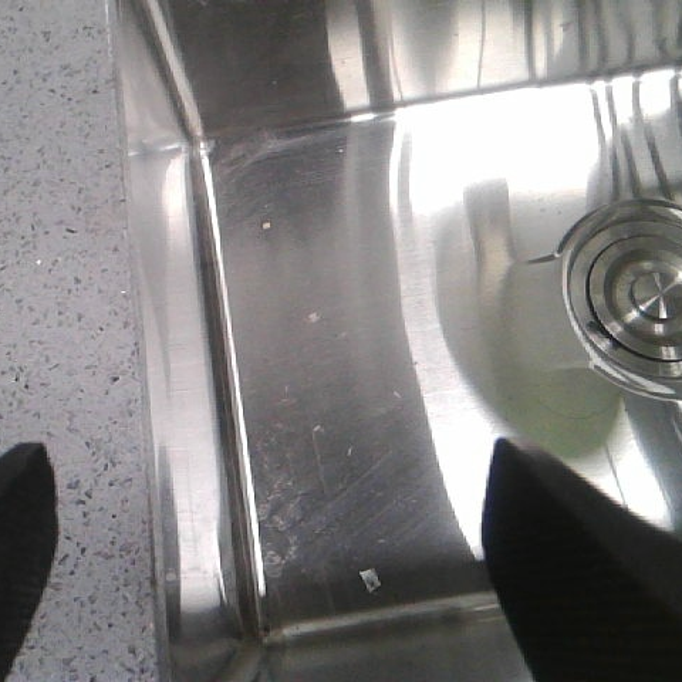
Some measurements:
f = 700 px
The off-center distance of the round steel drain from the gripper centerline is 25.1 centimeters right.
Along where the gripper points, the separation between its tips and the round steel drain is 32.3 centimeters.
